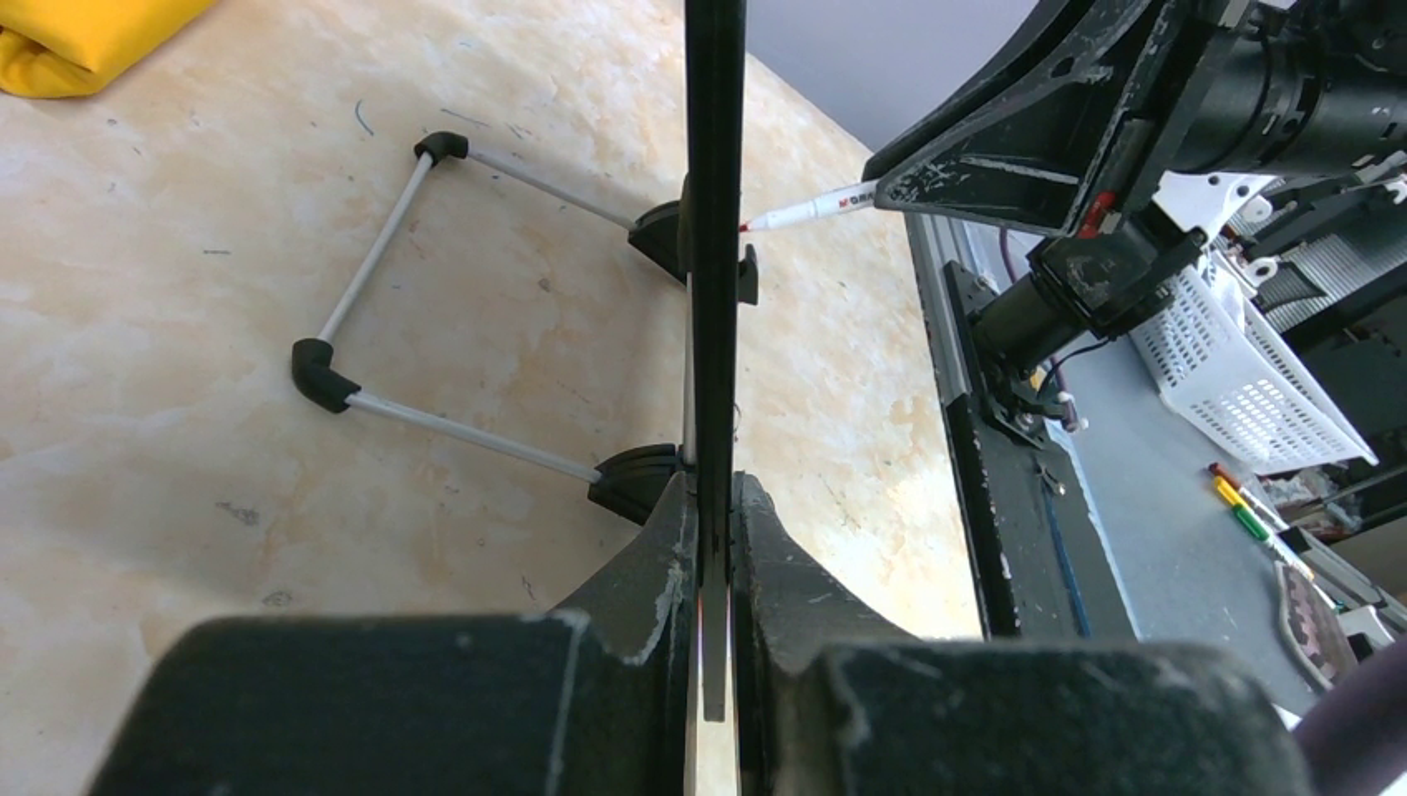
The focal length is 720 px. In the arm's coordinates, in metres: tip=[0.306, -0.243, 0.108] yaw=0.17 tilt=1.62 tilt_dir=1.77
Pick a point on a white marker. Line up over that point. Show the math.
White marker: pixel (847, 199)
Where the gripper would land: (535, 664)
Error right in the picture ≈ 0.066 m
Error up in the picture ≈ 0.176 m
Picture right, in the arm's axes = (cos(yaw), sin(yaw)) = (cos(0.17), sin(0.17)) = (0.986, 0.169)
Picture up, in the arm's axes = (-sin(yaw), cos(yaw)) = (-0.169, 0.986)
Move = error right × picture right + error up × picture up = 0.066 × (0.986, 0.169) + 0.176 × (-0.169, 0.986) = (0.035, 0.185) m
Goal = tip + move = (0.306, -0.243) + (0.035, 0.185) = (0.341, -0.058) m
Length of the move = √(0.035² + 0.185²) = 0.188 m
Lined up to begin with (within 0.02 m)? 0.188 ≥ 0.02, so no
